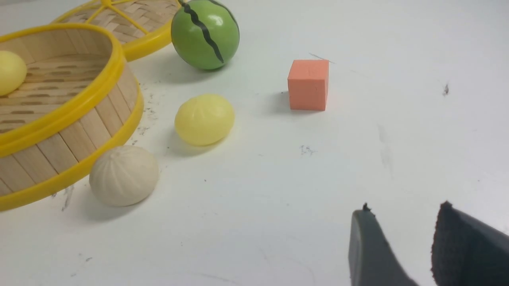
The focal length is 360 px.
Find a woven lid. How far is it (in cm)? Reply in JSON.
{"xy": [119, 20], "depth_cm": 48.7}
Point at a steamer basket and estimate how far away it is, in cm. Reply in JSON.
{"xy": [59, 147], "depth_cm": 29.6}
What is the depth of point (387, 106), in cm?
32.7
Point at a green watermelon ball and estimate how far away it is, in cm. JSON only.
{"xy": [204, 33], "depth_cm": 36.7}
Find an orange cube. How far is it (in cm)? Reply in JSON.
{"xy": [309, 84], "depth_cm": 31.8}
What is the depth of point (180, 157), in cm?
32.2
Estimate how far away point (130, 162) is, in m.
0.275
